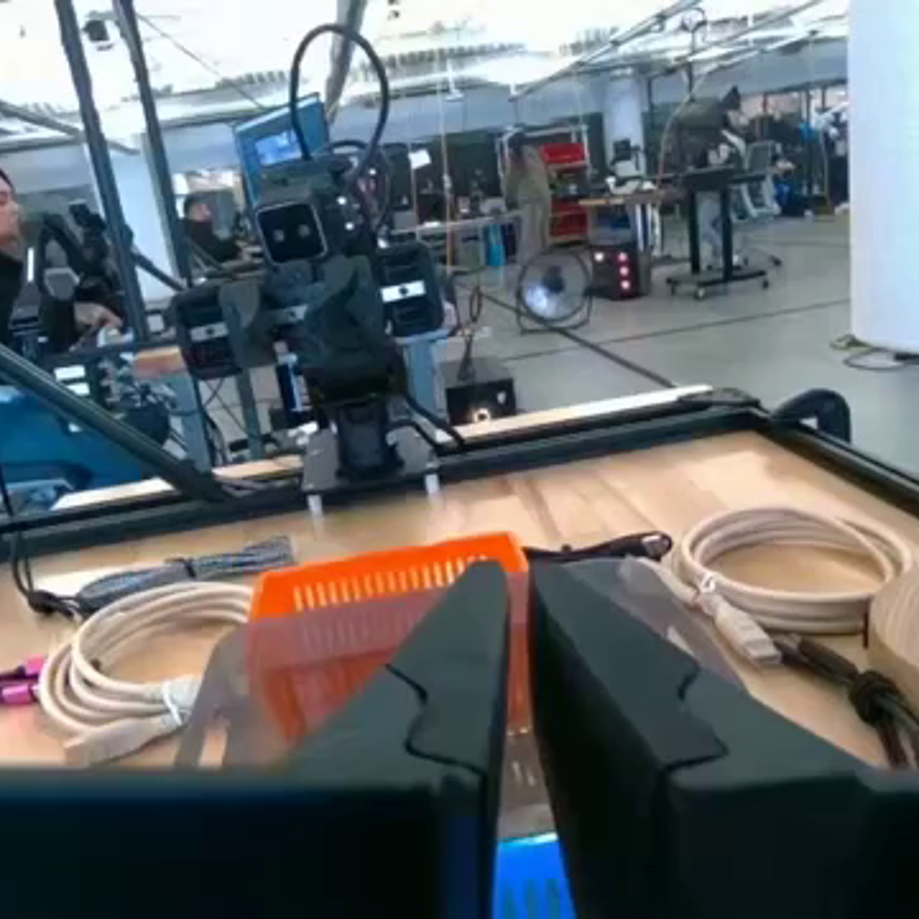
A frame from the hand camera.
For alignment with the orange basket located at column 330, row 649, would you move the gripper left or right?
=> left
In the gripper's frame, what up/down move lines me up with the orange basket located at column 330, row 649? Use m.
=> down by 0.155
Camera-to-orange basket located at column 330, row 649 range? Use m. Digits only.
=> 0.369
